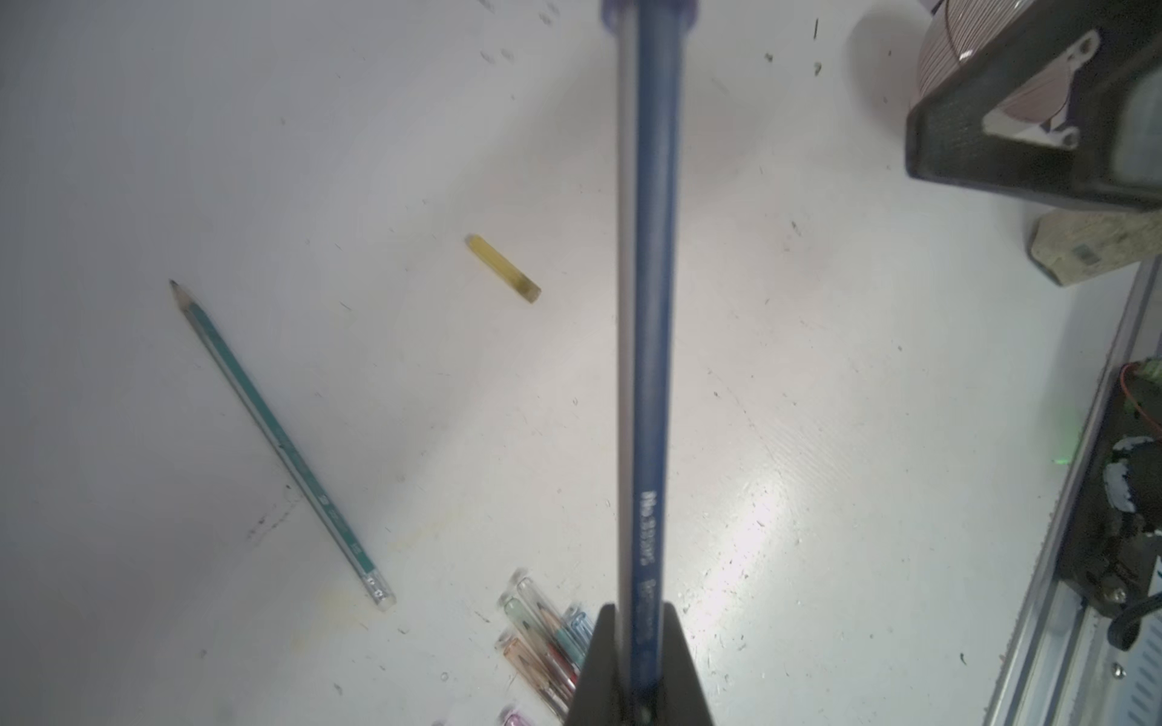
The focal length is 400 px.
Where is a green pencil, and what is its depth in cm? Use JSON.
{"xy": [219, 351], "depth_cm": 20.7}
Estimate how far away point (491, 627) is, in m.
0.212
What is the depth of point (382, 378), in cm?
22.1
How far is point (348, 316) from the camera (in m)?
0.223
